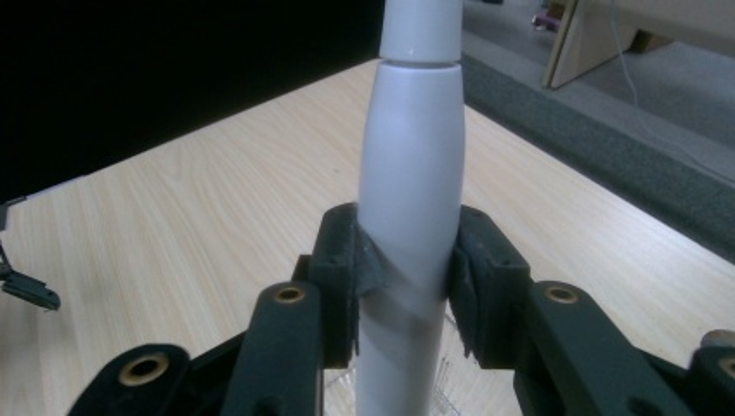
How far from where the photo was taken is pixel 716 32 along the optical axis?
0.916 m

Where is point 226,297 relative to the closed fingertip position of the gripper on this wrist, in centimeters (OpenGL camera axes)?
(-13.3, -7.3, -21.9)

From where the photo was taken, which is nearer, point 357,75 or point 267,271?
point 267,271

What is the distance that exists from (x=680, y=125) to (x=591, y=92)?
285mm

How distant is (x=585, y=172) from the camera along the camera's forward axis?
131.2 centimetres

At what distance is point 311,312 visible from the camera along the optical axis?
64mm

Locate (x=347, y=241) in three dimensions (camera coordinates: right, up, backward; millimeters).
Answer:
(-4, -7, -82)

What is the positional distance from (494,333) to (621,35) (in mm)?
1782

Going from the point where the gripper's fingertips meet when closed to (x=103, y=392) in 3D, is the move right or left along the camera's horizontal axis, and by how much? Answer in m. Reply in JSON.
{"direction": "left", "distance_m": 0.046}

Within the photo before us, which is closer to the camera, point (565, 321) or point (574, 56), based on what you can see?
point (565, 321)

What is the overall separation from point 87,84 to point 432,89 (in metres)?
0.574

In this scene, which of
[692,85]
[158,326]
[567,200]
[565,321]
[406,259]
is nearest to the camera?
[565,321]

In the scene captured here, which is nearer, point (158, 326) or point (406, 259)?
point (406, 259)

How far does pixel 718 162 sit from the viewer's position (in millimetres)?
1081

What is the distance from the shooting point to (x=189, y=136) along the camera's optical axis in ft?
1.592

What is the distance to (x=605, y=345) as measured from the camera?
5.6 centimetres

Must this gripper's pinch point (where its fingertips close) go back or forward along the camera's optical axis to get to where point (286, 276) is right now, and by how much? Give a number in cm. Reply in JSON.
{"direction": "forward", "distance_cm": 22.8}

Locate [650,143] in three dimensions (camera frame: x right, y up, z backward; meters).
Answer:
(0.872, 0.198, -1.147)

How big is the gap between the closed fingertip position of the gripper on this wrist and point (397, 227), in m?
0.028

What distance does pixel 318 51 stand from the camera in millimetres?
635

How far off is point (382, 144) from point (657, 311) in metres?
0.327

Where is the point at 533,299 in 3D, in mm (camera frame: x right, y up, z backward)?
(30, -17, -68)

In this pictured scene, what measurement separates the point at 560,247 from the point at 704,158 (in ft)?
3.678

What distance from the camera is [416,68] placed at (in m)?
0.076

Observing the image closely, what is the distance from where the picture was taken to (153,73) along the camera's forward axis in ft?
1.707

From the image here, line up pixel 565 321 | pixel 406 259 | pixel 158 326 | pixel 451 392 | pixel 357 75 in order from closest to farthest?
pixel 565 321 → pixel 406 259 → pixel 451 392 → pixel 158 326 → pixel 357 75

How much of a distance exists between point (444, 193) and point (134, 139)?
60.0cm
